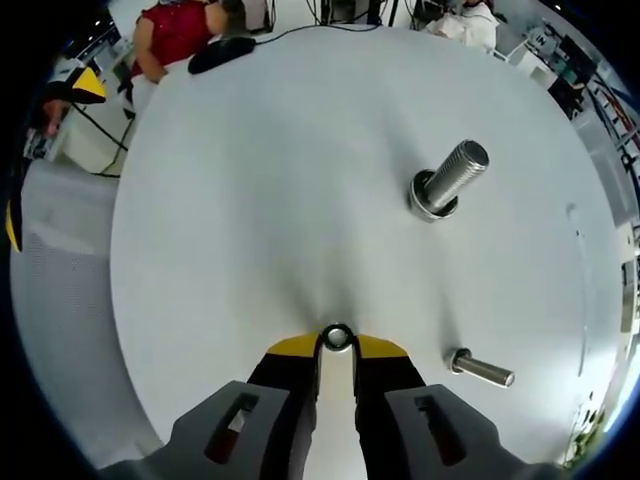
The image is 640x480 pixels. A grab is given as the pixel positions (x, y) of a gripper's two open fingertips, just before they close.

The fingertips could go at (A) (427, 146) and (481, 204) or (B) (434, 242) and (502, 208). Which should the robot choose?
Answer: A

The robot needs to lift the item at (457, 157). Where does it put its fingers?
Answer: [[409, 142], [488, 216]]

